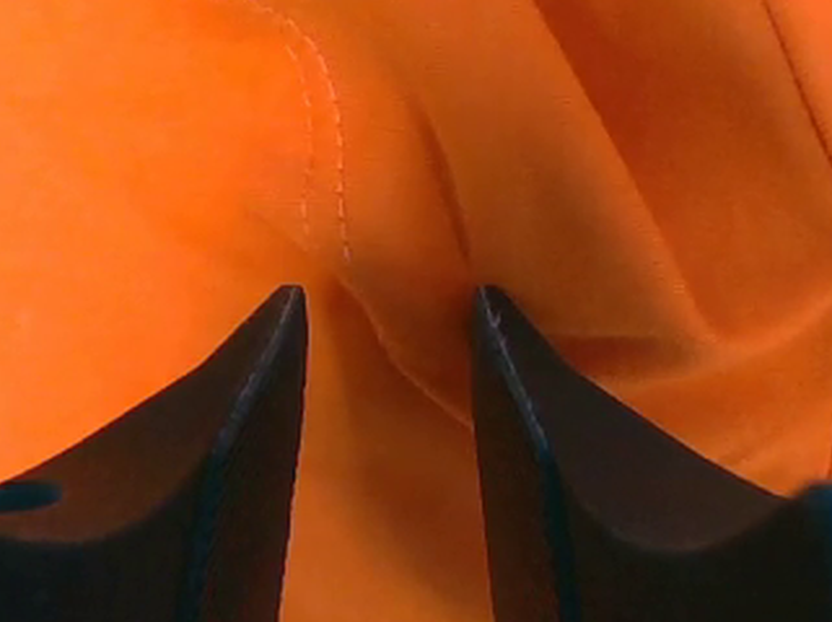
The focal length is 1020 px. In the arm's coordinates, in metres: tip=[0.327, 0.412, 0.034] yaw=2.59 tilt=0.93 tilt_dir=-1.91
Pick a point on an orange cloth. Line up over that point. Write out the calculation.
Orange cloth: at (343, 143)
Where the gripper would land: (401, 305)
Offset right in the picture ≈ -0.008 m
Offset up in the picture ≈ 0.024 m
Picture right, in the arm's axes = (cos(yaw), sin(yaw)) = (cos(2.59), sin(2.59)) = (-0.852, 0.524)
Picture up, in the arm's axes = (-sin(yaw), cos(yaw)) = (-0.524, -0.852)
Move = offset right · picture right + offset up · picture up = -0.008 · (-0.852, 0.524) + 0.024 · (-0.524, -0.852) = (-0.006, -0.025) m
Target = tip + move = (0.327, 0.412) + (-0.006, -0.025) = (0.321, 0.387) m
Distance to move = √((-0.006)² + (-0.025)²) = 0.026 m
Lined up already (within 0.02 m)? 0.026 ≥ 0.02, so no
